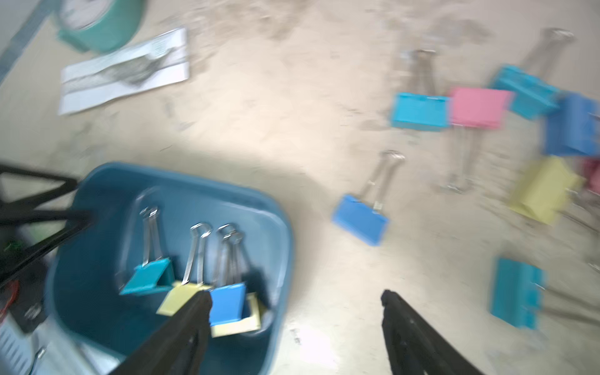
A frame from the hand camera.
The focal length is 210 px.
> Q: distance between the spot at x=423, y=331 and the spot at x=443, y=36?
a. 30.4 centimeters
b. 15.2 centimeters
a
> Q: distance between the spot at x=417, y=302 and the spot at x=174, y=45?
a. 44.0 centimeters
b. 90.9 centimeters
a
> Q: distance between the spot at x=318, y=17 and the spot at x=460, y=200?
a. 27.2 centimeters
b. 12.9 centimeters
a
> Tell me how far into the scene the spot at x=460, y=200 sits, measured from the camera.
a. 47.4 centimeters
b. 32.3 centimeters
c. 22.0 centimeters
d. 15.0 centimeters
c
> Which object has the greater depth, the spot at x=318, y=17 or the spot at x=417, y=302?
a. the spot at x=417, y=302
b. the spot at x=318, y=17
b
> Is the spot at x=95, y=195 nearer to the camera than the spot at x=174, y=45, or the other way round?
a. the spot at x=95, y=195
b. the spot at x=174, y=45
a
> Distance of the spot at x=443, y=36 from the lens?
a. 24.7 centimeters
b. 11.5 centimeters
a
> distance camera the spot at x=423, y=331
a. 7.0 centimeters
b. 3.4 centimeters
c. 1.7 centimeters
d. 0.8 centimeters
a
